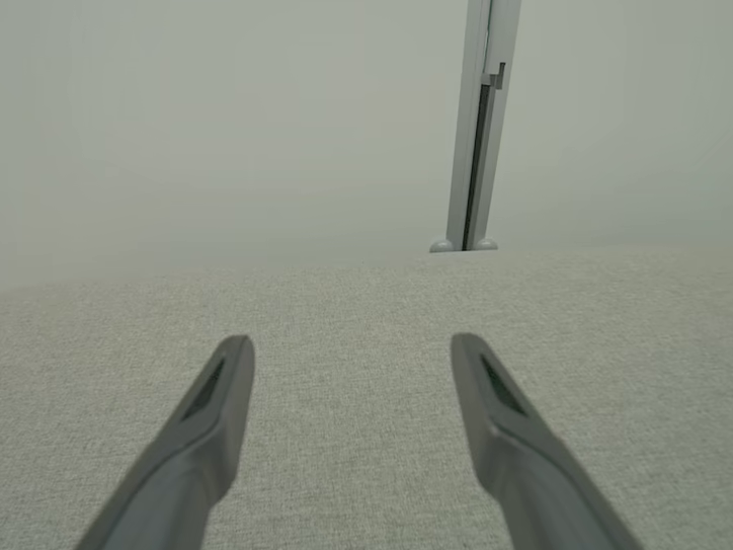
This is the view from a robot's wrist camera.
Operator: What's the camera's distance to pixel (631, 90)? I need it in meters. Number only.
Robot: 0.754
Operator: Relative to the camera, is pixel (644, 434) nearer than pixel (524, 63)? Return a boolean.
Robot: true
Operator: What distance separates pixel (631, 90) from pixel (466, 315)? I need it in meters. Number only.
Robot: 0.593
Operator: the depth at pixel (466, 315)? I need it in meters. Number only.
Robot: 0.362
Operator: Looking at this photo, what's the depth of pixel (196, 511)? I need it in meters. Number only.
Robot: 0.072
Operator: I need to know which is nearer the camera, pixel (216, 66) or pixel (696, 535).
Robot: pixel (696, 535)
